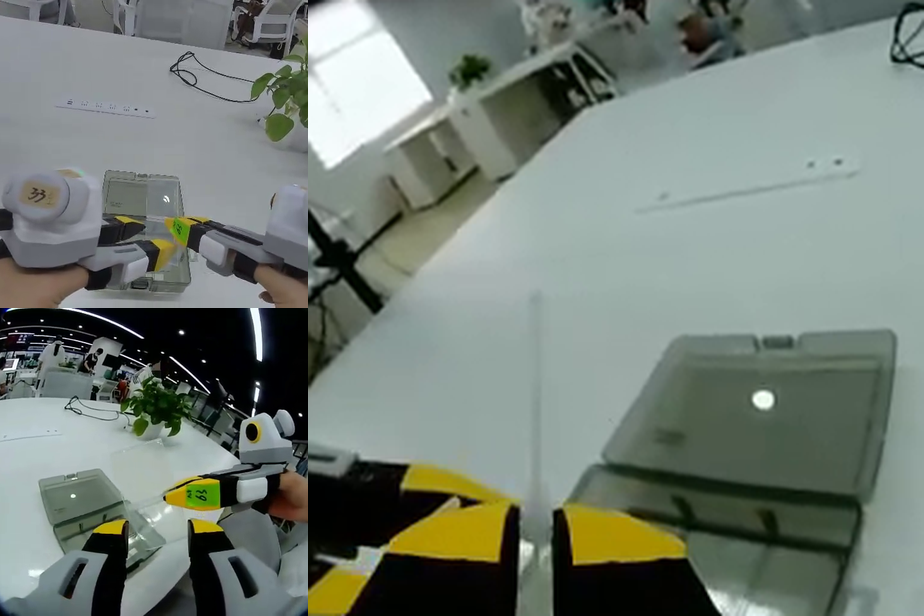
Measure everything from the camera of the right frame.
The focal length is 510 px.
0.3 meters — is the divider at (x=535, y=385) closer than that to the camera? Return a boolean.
False
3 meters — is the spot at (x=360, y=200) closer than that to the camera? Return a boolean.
False
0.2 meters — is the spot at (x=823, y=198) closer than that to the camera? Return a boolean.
False
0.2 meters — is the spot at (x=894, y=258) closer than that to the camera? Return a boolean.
False
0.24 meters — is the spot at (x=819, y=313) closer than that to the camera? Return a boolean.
False
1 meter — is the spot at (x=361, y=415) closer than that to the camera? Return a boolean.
True
